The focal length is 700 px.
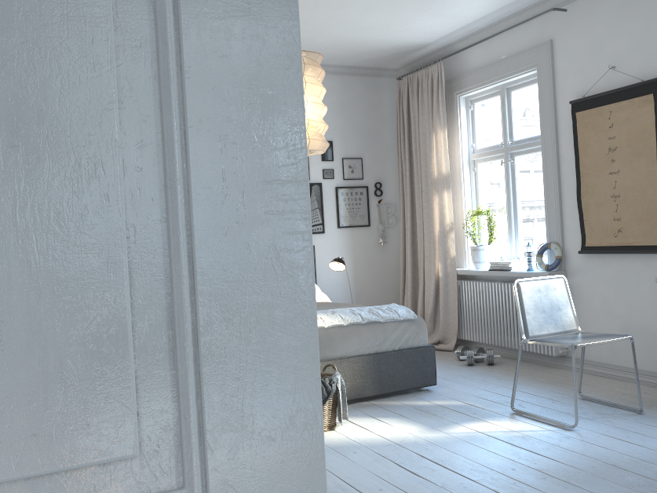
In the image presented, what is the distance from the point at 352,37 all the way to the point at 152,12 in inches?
219

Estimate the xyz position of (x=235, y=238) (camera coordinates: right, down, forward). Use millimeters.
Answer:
(-90, -8, 671)

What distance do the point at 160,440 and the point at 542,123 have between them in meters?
5.23

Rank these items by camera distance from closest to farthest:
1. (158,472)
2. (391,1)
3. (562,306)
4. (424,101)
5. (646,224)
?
(158,472)
(562,306)
(646,224)
(391,1)
(424,101)

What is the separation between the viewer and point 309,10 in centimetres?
520

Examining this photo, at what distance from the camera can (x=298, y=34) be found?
701 millimetres

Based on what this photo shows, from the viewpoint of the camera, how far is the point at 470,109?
6.41 metres

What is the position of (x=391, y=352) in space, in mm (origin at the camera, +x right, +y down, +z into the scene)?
(428, 723, 4731)

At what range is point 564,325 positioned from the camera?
4.25 meters

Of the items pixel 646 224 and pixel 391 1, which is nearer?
pixel 646 224

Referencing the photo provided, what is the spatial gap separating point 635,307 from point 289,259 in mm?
4593

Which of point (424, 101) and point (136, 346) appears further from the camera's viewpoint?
point (424, 101)

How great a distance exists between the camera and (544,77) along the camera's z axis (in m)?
5.37

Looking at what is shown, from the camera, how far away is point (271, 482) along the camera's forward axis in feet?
2.24

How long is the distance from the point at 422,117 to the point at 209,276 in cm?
612

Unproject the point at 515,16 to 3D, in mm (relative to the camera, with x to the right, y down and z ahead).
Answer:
(1499, -1848, 5525)

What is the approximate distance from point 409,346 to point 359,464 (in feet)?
4.87

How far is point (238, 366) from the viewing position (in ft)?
2.20

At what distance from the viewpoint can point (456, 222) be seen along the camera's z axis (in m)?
6.55

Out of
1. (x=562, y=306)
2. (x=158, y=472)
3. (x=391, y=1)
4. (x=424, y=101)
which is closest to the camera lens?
(x=158, y=472)

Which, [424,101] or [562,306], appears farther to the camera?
[424,101]

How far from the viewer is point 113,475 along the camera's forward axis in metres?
0.63

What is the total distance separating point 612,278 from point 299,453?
4.68m
